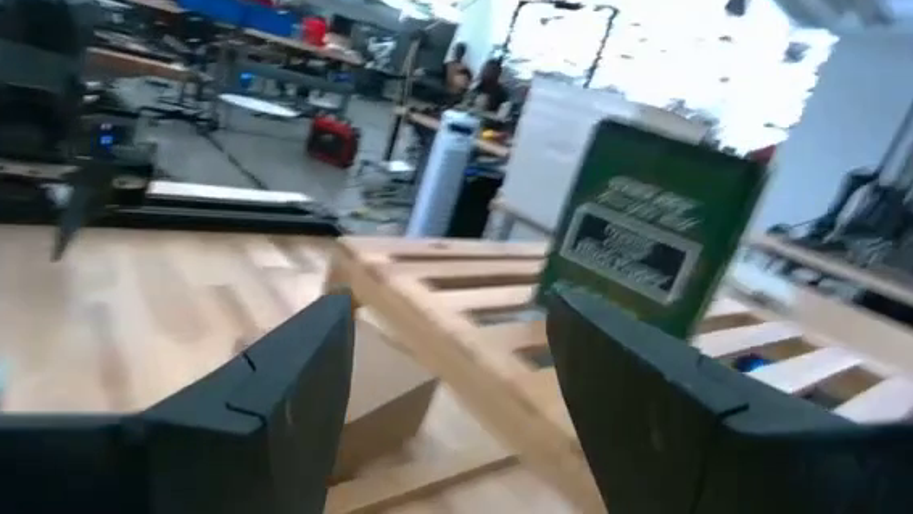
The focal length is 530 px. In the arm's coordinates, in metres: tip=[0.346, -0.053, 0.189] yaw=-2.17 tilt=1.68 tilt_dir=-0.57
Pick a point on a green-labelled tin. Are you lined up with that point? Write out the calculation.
Green-labelled tin: pixel (662, 197)
Going straight down, the gripper lands: below the picture
Gap right in the picture ≈ 0.076 m
Gap up in the picture ≈ 0.079 m
Picture right, in the arm's axes = (cos(yaw), sin(yaw)) = (cos(-2.17), sin(-2.17)) = (-0.564, -0.826)
Picture up, in the arm's axes = (-sin(yaw), cos(yaw)) = (0.826, -0.564)
Move = gap right * picture right + gap up * picture up = 0.076 * (-0.564, -0.826) + 0.079 * (0.826, -0.564) = (0.022, -0.107) m
Target = tip + move = (0.346, -0.053) + (0.022, -0.107) = (0.368, -0.160) m
Length of the move = sqrt(0.022^2 + (-0.107)^2) = 0.109 m
Lined up (within 0.02 m)? 0.109 >= 0.02, so no
